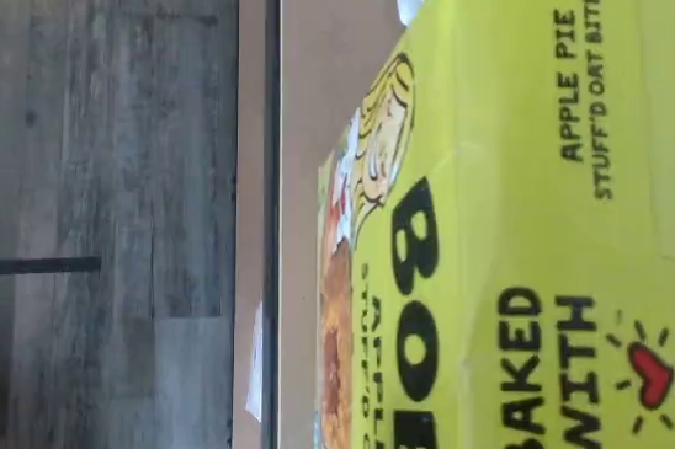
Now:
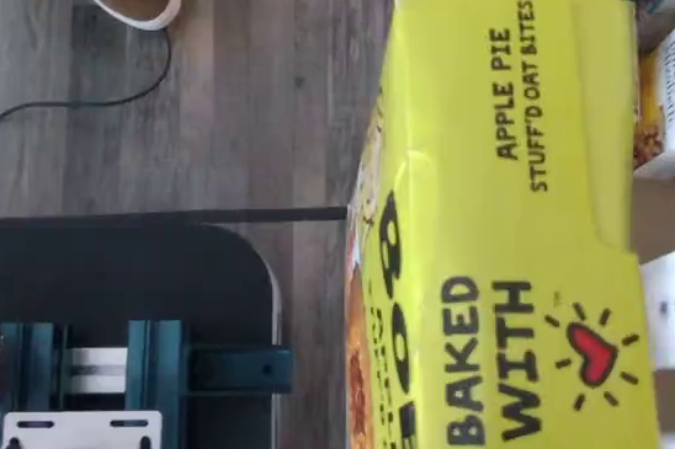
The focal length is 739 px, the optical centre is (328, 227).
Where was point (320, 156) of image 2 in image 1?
[52, 201]
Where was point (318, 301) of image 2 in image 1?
[41, 363]
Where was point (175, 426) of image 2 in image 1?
out of view
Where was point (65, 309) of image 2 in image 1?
out of view
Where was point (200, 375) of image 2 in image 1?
out of view
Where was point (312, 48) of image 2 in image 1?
[47, 81]
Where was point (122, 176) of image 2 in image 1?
out of view
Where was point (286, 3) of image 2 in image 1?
[19, 30]
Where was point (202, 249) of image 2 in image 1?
out of view
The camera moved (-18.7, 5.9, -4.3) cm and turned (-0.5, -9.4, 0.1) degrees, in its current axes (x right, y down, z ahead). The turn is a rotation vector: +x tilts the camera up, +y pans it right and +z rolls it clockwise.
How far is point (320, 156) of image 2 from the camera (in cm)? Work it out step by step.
Same point in image 1: (52, 201)
Lens distortion: small
Without the rotation = (52, 201) rotated by (0.5, 9.4, -0.1) degrees = (183, 196)
Disparity in x = 183 - 320 = -137 px
Pixels from centre = 183 - 328 = -145 px
Depth = (focal length × move right - pixels from centre × move ahead) / disparity = (739 × (-18.7) - (-145) × (-4.3)) / (-137) = (-13819.3 - 623.5) / (-137) = -14442.8 / (-137) = 105.4 cm
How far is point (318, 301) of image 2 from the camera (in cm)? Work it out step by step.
Same point in image 1: (41, 363)
Lens distortion: small
Without the rotation = (41, 363) rotated by (0.5, 9.4, -0.1) degrees = (174, 350)
Disparity in x = 174 - 318 = -144 px
Pixels from centre = 174 - 328 = -154 px
Depth = (focal length × move right - pixels from centre × move ahead) / disparity = (739 × (-18.7) - (-154) × (-4.3)) / (-144) = (-13819.3 - 662.2) / (-144) = -14481.5 / (-144) = 100.6 cm
